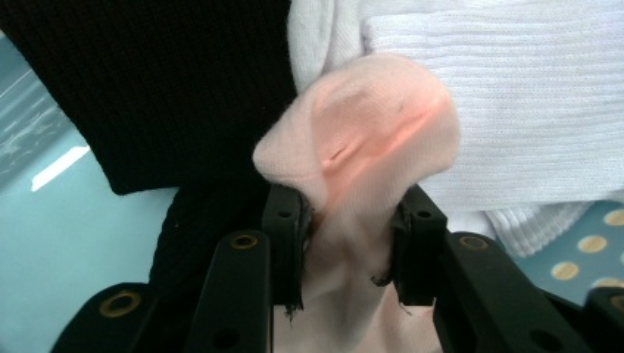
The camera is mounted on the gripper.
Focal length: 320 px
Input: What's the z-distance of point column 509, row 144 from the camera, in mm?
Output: 110 mm.
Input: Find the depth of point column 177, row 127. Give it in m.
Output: 0.099 m.
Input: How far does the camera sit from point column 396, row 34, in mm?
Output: 95 mm.
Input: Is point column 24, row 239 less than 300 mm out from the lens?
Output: Yes.
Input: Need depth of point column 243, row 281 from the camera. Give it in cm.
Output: 6.0 cm.
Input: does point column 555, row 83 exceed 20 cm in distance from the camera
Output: No.
